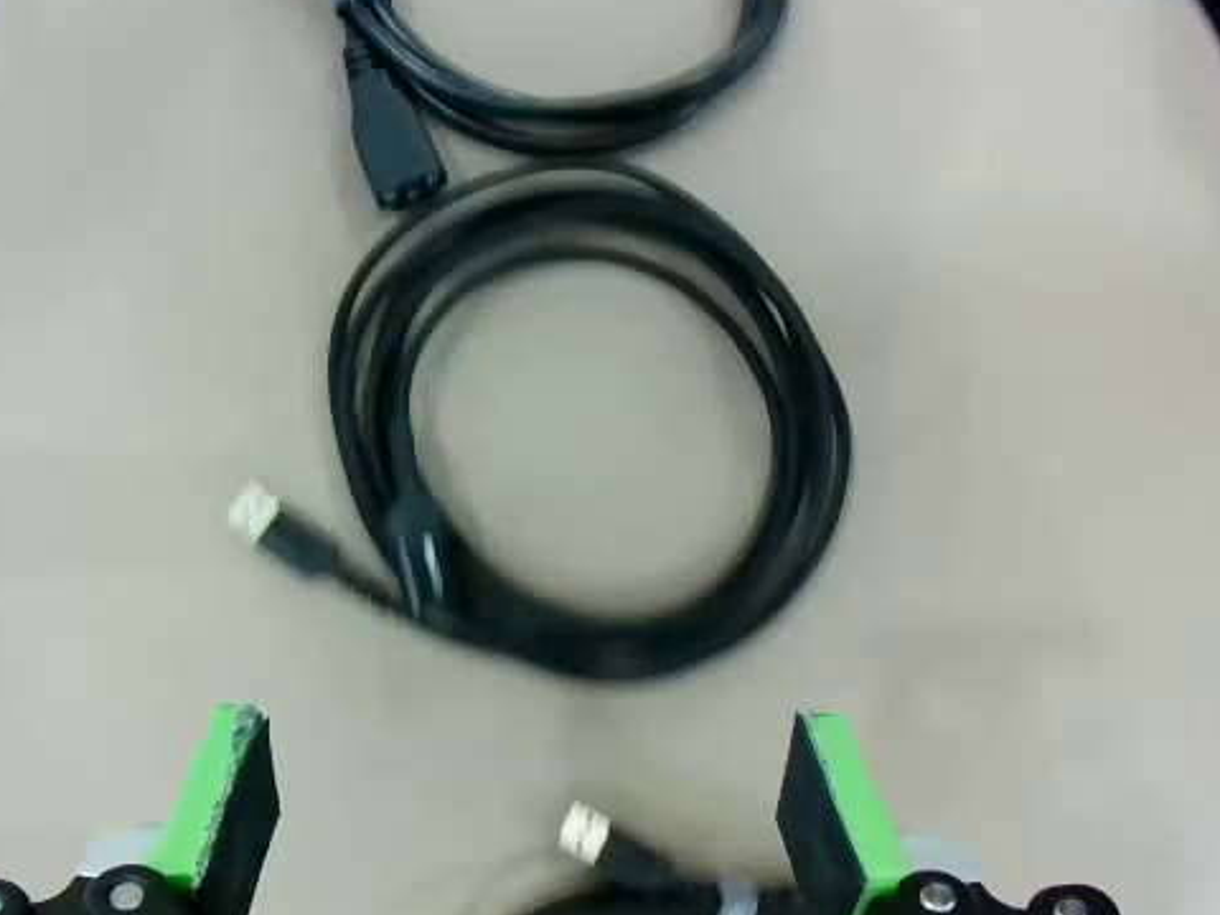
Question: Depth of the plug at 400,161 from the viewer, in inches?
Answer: Around 10.4 inches.

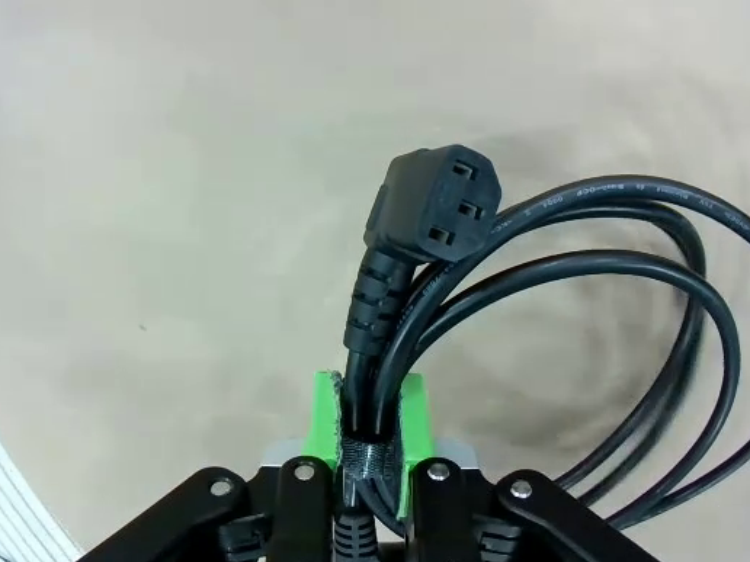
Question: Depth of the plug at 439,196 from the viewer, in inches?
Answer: Around 4.3 inches.

